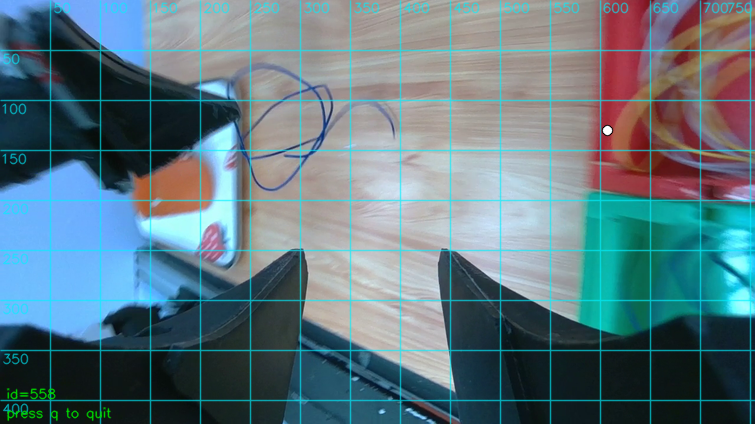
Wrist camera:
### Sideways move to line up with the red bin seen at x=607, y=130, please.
Right 13.7 centimetres.

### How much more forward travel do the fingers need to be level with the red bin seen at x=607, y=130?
9.4 centimetres.

